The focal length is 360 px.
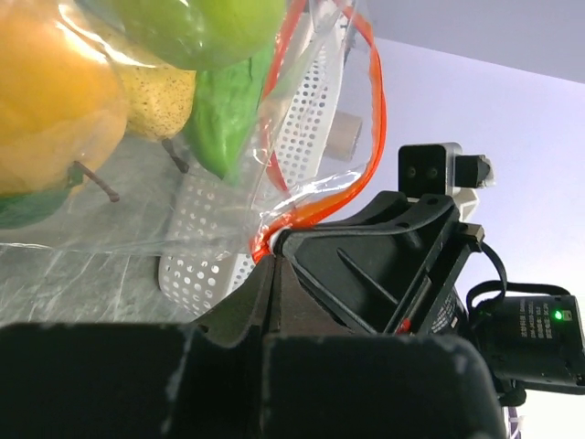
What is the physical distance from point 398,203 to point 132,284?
0.24m

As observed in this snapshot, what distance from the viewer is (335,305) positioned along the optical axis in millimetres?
184

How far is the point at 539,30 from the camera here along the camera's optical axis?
26.90 inches

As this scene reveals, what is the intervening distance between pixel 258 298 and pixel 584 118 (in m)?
0.96

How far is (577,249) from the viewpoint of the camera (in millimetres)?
741

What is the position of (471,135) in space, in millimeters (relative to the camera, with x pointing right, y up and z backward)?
(408, 195, -805)

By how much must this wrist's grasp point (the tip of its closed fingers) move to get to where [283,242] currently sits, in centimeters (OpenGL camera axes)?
(0.3, 0.8, -1.6)

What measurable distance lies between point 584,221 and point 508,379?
69.3cm

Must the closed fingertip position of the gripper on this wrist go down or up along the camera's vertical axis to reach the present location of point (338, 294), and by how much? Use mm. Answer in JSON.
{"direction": "down", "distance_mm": 21}

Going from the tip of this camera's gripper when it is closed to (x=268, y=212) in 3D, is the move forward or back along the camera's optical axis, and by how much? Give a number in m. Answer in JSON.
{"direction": "forward", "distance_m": 0.022}

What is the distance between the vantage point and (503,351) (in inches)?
9.17

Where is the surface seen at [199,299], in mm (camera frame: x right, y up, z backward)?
(-82, -69, -319)

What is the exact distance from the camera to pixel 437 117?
2.702 ft

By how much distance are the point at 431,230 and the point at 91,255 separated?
0.767ft

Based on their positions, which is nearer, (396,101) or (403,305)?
(403,305)

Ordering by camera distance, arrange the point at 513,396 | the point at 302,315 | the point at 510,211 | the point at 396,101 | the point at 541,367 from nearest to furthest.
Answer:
1. the point at 302,315
2. the point at 541,367
3. the point at 513,396
4. the point at 510,211
5. the point at 396,101

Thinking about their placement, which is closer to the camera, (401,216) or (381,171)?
(401,216)

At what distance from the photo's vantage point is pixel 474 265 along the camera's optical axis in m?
0.77

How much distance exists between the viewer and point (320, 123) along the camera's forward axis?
1.670 feet

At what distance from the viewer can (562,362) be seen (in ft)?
0.70

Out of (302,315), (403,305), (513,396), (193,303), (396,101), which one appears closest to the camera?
(302,315)

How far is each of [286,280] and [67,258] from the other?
191 mm

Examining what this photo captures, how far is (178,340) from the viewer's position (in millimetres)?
34

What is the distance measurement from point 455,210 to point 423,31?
739 millimetres

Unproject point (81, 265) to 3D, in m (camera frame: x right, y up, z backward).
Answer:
(-0.148, -0.031, -0.250)

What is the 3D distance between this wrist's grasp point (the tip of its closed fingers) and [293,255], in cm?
2.1

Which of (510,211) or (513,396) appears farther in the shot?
(510,211)
